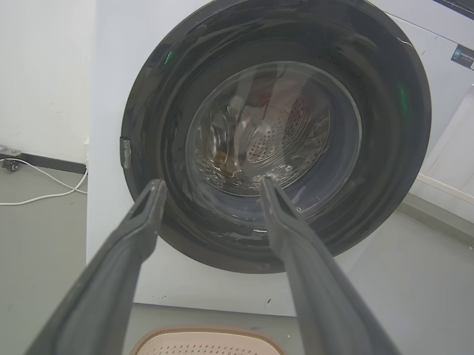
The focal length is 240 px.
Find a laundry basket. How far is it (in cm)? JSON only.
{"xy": [205, 337], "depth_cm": 47.0}
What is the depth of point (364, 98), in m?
0.373
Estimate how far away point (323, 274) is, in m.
0.061
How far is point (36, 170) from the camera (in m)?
1.061
